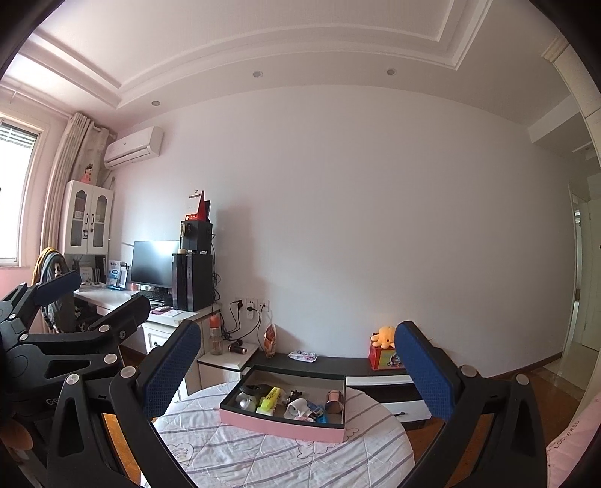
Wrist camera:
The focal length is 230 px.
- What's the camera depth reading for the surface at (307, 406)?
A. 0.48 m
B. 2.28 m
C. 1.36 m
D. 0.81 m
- A. 0.48 m
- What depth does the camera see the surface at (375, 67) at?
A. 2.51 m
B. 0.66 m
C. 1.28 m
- C. 1.28 m
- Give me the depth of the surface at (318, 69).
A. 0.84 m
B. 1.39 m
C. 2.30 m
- B. 1.39 m
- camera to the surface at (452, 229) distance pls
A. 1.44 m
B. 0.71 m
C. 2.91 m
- A. 1.44 m
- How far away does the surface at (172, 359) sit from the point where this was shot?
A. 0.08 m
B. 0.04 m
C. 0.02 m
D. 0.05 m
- A. 0.08 m
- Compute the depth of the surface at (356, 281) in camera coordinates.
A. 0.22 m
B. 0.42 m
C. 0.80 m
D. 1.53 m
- D. 1.53 m
